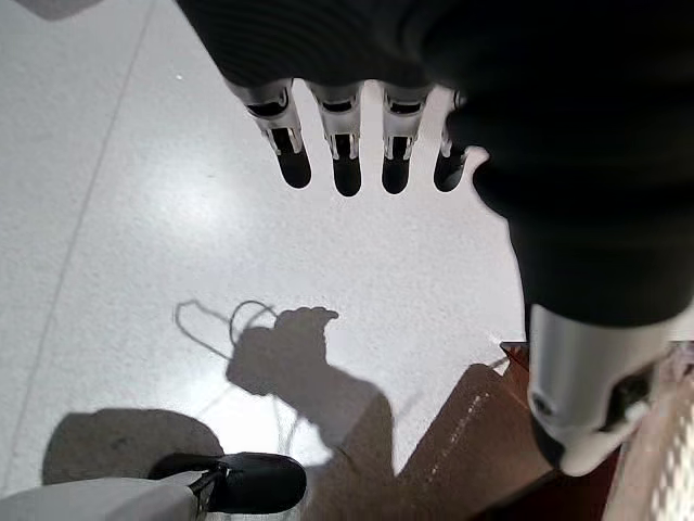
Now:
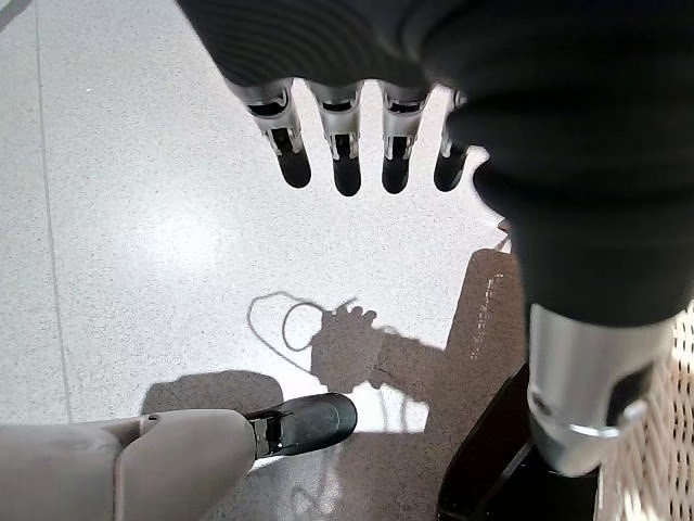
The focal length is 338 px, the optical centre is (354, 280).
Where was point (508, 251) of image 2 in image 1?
[501, 371]
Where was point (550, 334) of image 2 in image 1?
on the gripper
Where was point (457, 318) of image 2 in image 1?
[433, 426]
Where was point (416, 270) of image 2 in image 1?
[411, 361]
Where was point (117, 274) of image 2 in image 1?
[125, 261]
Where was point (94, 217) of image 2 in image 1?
[126, 197]
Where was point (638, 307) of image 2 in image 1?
on the gripper
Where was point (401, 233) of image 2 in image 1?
[409, 319]
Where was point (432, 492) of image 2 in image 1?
out of view
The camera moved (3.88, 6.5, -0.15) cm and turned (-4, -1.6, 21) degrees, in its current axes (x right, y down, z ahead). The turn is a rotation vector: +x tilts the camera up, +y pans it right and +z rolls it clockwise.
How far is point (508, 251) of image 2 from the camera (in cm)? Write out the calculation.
Same point in image 1: (501, 371)
Lens distortion: small
With the camera's turn undone = (501, 371) rotated by (4, 1.6, -21) degrees = (529, 288)
Parallax in y = 288 - 251 = 37 px
Pixels from centre = 288 - 280 = 8 px
Depth = (focal length × move down - pixels from centre × move ahead) / parallax = (338 × 6.5 - 8 × (-0.15)) / 37 = (2197 - (-1.2)) / 37 = 2198.2 / 37 = 59.4 cm
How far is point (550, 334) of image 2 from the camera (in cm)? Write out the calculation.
Same point in image 1: it moves with the camera, so can't triangulate
Depth ≈ 7.1 cm
